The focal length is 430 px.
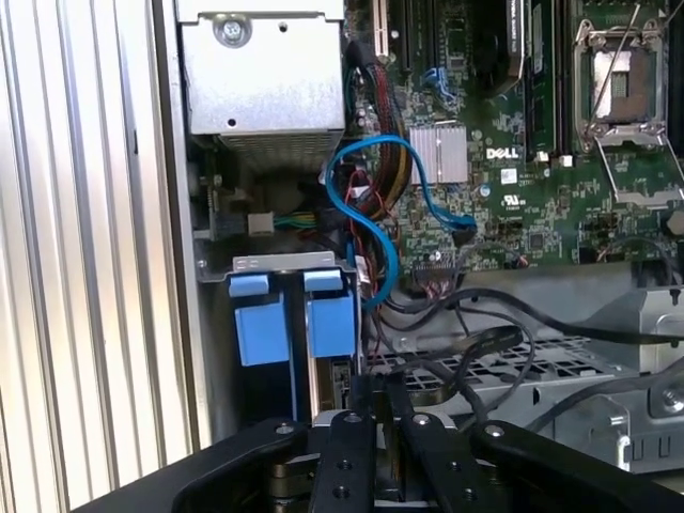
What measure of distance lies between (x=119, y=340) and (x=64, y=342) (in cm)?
4.0

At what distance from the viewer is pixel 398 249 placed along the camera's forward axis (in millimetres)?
329

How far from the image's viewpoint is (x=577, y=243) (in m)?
0.350

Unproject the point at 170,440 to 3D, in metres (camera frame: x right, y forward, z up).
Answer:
(-0.137, 0.337, -0.144)

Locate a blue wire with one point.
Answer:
(374, 229)

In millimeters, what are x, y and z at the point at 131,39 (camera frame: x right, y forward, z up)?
(-157, 314, 167)

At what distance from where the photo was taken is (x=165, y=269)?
329 mm

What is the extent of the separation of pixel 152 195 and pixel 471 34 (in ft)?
0.898

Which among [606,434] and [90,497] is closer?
[606,434]

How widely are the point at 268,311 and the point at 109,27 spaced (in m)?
0.272

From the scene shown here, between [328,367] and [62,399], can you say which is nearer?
[328,367]

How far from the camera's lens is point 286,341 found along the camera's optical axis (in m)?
0.190

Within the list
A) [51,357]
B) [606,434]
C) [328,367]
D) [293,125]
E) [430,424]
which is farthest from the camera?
[51,357]

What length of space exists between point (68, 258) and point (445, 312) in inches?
11.66

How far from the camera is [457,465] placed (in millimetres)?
91

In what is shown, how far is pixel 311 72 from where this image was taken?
17.0 centimetres

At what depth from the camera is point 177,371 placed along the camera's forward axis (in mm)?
334

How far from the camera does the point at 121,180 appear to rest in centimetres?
32.0
